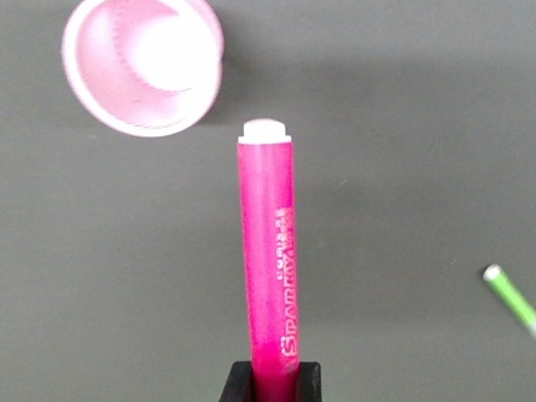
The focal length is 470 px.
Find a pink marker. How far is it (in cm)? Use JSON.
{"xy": [267, 182], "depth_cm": 12.5}
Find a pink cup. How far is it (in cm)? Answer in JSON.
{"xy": [140, 44], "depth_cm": 36.3}
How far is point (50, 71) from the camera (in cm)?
37.0
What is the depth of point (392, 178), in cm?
44.6
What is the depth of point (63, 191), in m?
0.423
